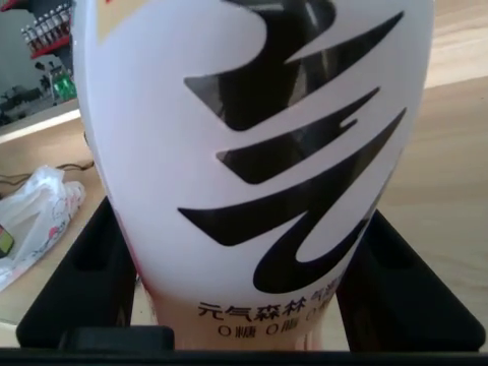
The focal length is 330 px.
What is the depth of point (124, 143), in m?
0.061
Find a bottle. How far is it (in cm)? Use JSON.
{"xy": [249, 154], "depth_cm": 5.7}
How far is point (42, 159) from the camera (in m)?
1.013
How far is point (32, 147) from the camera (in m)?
1.002
